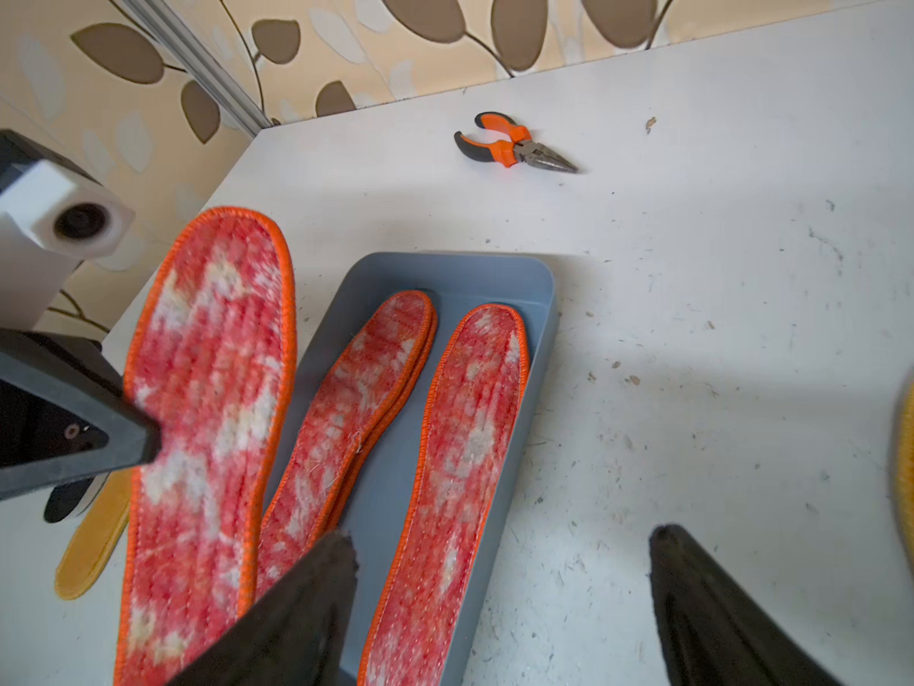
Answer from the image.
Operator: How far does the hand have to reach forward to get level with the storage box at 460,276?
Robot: Around 22.4cm to go.
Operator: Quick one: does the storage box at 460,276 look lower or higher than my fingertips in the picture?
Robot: The storage box at 460,276 is higher in the picture.
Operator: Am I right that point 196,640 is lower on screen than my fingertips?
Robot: Yes.
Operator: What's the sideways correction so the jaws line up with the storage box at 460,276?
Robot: It's 2.9cm to the left.
